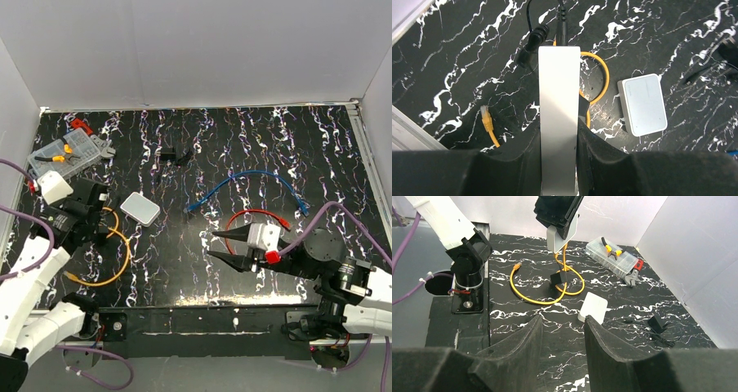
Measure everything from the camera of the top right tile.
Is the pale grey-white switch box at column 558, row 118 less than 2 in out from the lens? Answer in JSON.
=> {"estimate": false}
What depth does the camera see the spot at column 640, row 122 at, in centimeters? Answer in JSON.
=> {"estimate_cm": 30.9}
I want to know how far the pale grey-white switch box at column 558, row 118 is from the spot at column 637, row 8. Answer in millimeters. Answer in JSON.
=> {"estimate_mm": 322}
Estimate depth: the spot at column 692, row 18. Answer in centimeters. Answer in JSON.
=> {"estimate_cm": 34.0}
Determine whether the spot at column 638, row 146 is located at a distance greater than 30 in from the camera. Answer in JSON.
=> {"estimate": false}
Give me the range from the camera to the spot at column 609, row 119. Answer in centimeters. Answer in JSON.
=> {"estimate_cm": 32.8}
